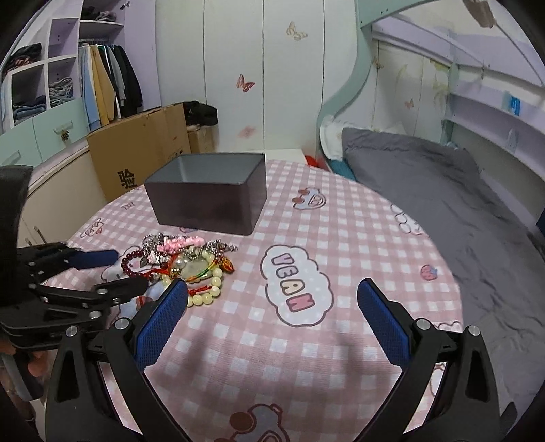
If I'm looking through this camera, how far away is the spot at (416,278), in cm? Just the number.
17.7
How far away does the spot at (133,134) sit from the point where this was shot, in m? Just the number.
0.672
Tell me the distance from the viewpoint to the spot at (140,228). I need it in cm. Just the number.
25.9
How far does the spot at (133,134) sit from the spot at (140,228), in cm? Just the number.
67.2
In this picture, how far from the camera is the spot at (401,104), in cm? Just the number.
115.6
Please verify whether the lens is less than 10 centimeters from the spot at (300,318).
No
